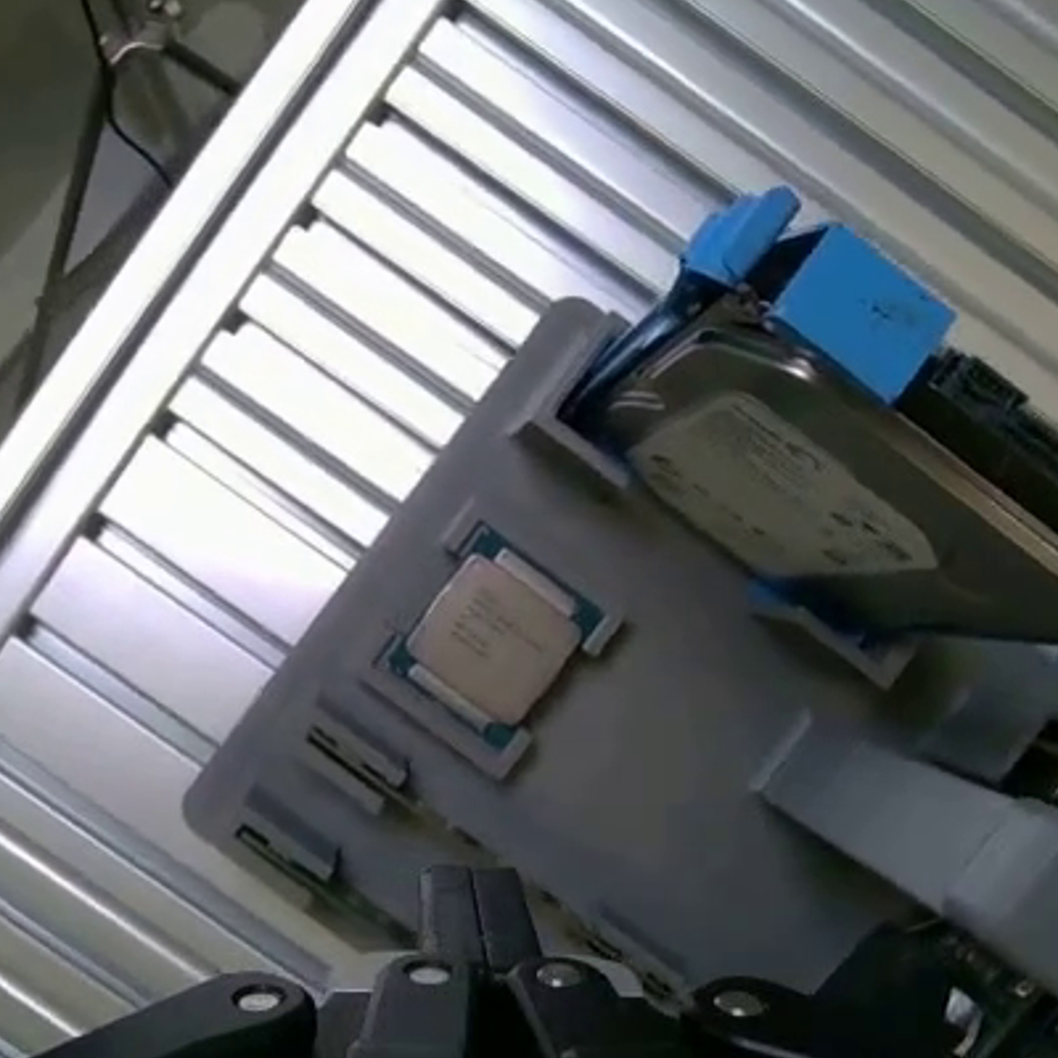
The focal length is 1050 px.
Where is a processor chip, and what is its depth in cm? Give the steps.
Pixel: (490, 638)
Opposite edges: (456, 697), (537, 579)
Size in the image = sqrt((537 - 456)^2 + (697 - 579)^2) = 143 px
True size ≈ 4.3 cm
Distance = focal length * true size / size in the image = 1050 * 4.3 / 143 = 31.6 cm
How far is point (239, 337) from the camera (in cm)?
33.9
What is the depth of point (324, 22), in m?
0.328
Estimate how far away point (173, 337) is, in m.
0.335
